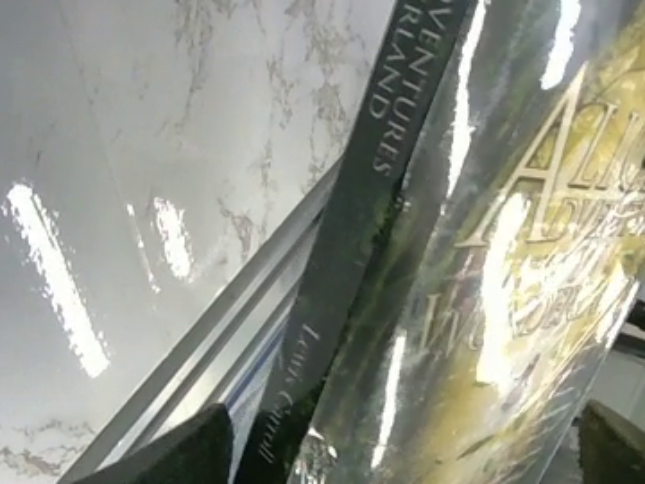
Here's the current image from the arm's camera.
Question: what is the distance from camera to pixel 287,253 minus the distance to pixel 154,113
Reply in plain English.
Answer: Relative to the camera, pixel 287,253 is deeper than pixel 154,113 by 5 inches.

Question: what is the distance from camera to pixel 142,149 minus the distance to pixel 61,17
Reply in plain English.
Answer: Relative to the camera, pixel 142,149 is deeper than pixel 61,17 by 2 inches.

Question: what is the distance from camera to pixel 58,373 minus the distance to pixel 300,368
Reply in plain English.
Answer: Relative to the camera, pixel 58,373 is deeper than pixel 300,368 by 6 inches.

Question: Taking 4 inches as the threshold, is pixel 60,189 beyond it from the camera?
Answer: Yes

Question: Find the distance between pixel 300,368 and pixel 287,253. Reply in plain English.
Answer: distance from pixel 300,368 to pixel 287,253 is roughly 12 inches

